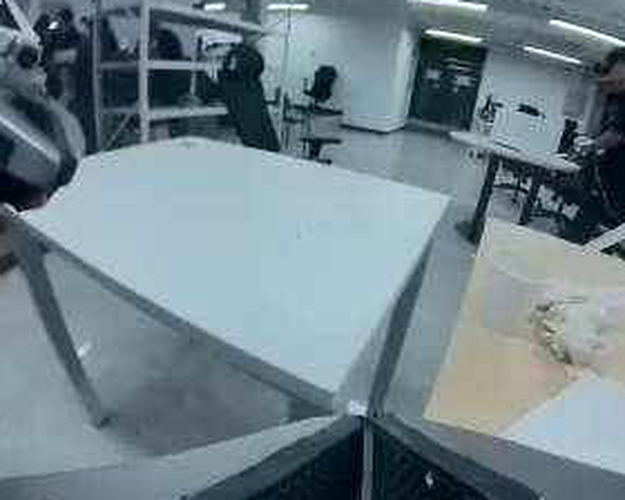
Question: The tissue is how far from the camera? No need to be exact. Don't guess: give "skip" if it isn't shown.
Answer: 8 in

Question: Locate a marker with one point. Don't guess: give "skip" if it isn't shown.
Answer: skip

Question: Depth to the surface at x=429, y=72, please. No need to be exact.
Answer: 204 in

